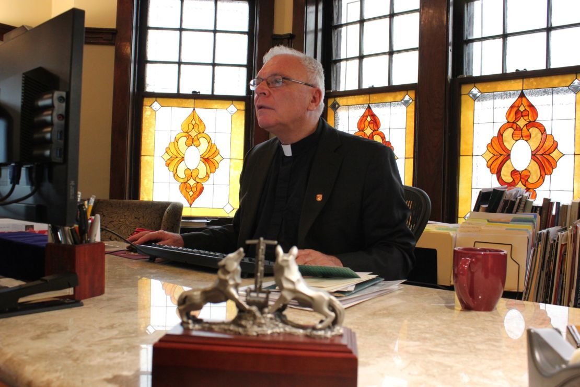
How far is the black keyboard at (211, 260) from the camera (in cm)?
132.4
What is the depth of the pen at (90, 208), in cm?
103.0
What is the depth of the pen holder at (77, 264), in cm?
98.3
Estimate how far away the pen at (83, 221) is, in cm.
100.1
